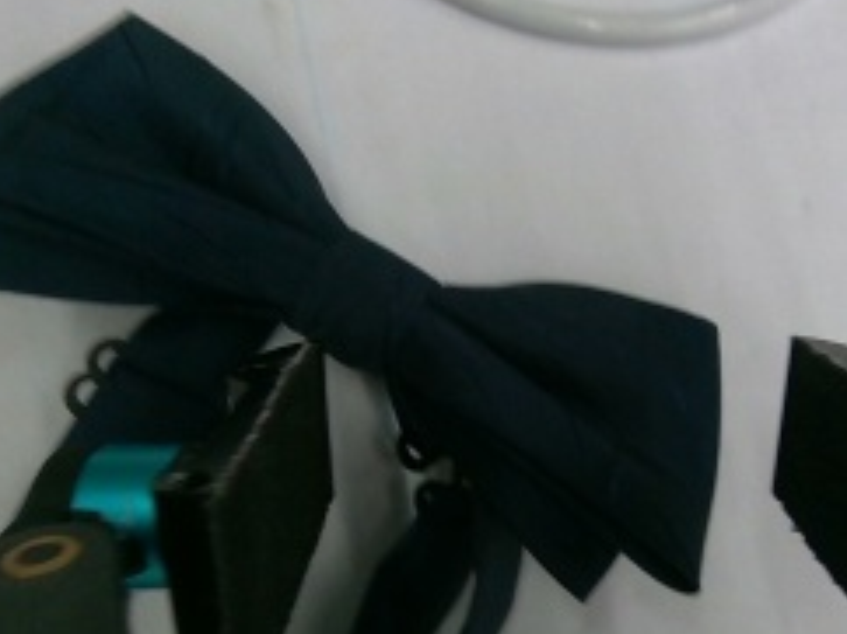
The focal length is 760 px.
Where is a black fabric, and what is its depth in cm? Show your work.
Location: (134, 180)
Opposite edges: (99, 37), (594, 581)
Size in the image = sqrt((594 - 99)^2 + (581 - 37)^2) = 736 px
Physical size: about 11.2 cm
Distance from the camera = focal length * physical size / size in the image = 760 * 11.2 / 736 = 11.6 cm
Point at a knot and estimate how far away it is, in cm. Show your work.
Location: (365, 292)
Opposite edges: (313, 273), (405, 330)
Size in the image = sqrt((405 - 313)^2 + (330 - 273)^2) = 108 px
Physical size: about 1.6 cm
Distance from the camera = focal length * physical size / size in the image = 760 * 1.6 / 108 = 11.3 cm
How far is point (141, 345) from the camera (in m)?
0.103
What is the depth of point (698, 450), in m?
0.116
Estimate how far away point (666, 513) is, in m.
0.107
